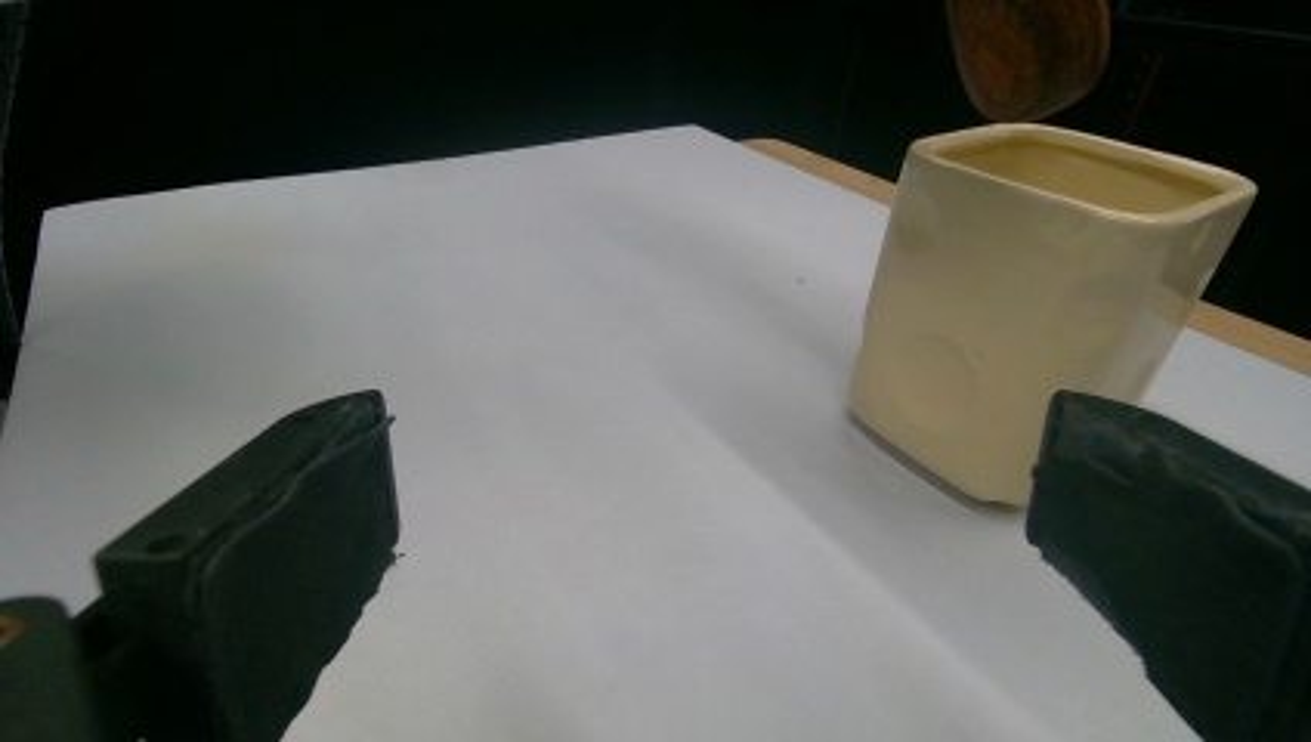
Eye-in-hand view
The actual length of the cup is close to 13.3cm.
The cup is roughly 9.3cm across.
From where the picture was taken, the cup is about 18.5cm away.
